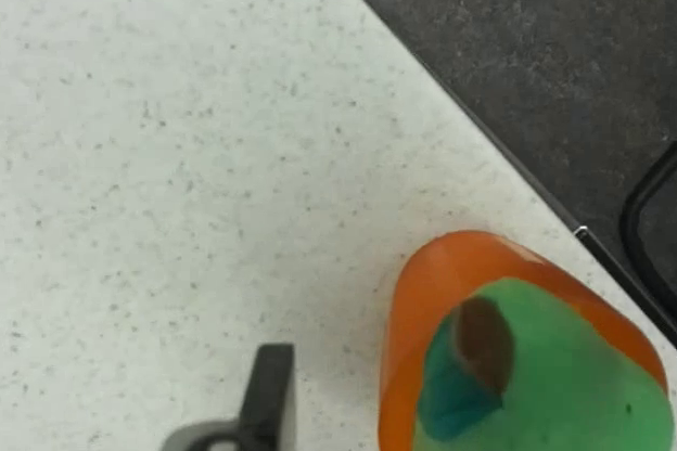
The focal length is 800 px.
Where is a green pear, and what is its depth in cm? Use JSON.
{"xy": [546, 422], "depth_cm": 16.5}
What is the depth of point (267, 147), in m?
0.260
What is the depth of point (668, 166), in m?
1.208
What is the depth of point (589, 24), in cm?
112.0
